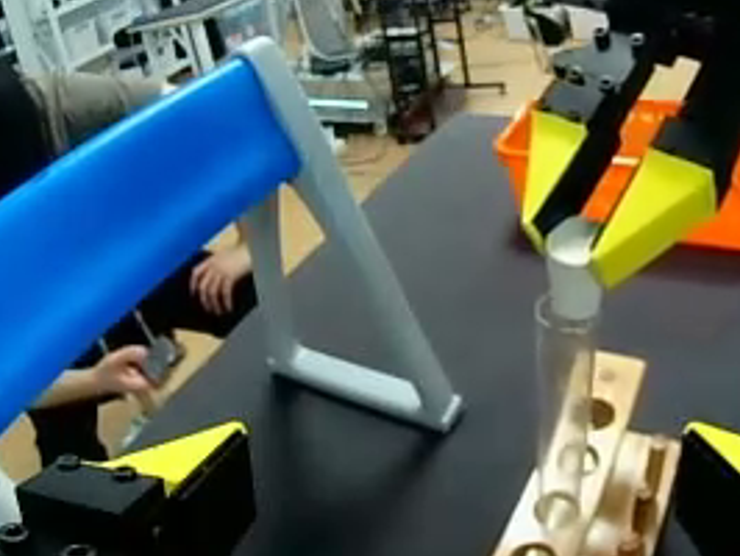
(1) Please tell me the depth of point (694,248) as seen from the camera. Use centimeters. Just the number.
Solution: 48.8
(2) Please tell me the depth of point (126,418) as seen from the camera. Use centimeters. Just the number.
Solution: 160.6
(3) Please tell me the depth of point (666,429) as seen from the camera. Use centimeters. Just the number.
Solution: 35.5
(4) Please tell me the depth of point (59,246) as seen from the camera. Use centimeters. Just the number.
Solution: 21.9
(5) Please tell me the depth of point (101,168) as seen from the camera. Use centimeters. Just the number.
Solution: 23.3
